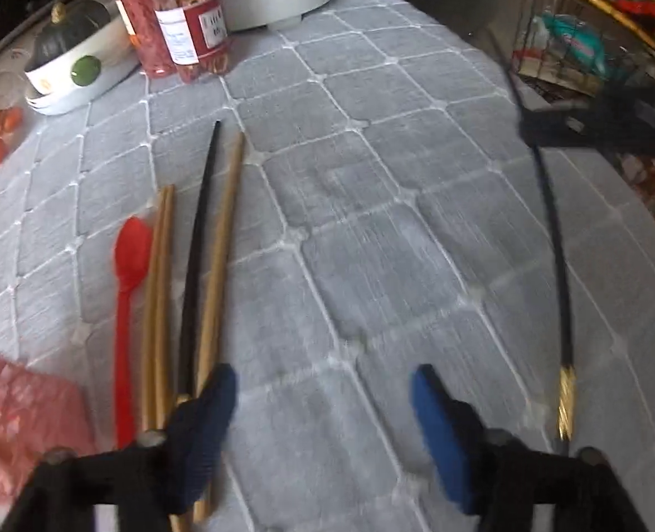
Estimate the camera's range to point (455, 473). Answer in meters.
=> 0.069
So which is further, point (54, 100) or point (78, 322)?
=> point (54, 100)
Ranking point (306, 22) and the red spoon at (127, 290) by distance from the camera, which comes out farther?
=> point (306, 22)
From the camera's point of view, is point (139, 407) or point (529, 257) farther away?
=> point (529, 257)
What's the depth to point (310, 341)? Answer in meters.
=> 0.161
